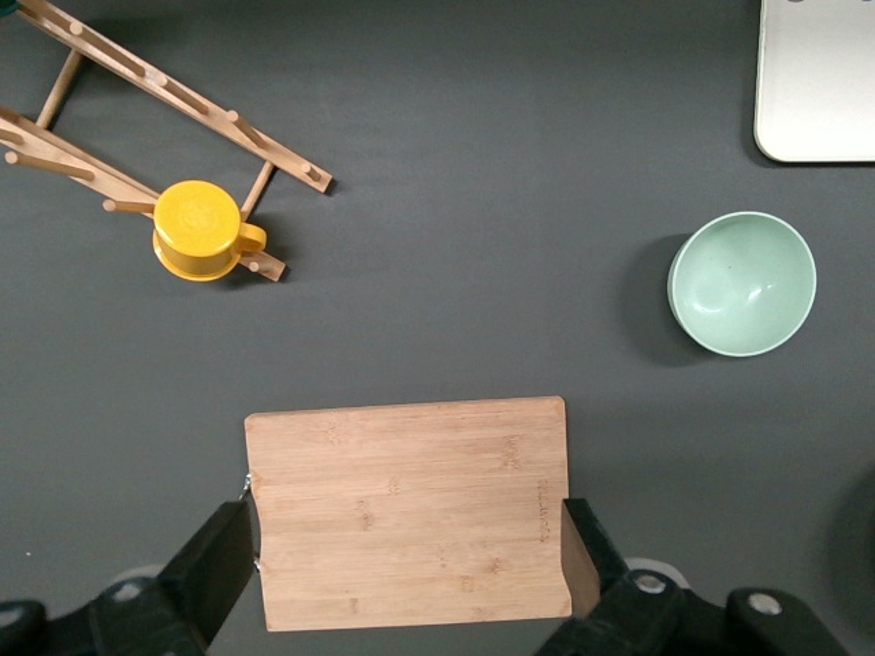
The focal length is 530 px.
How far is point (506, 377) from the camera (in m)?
0.549
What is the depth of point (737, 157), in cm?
52.8
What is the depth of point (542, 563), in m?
0.551
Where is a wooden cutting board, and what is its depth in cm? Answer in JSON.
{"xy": [405, 515], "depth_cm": 55.2}
